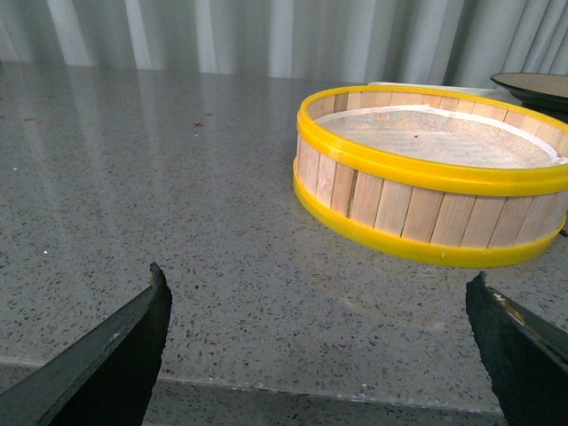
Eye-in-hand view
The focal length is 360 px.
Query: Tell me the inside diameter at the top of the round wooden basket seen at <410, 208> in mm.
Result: ~223 millimeters
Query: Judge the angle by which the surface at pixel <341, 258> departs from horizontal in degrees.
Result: ~0 degrees
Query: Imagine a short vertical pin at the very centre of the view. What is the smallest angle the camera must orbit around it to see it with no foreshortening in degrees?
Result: ~31 degrees
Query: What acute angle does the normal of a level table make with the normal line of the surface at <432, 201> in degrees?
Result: ~88 degrees
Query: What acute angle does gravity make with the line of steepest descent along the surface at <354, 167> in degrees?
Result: ~7 degrees
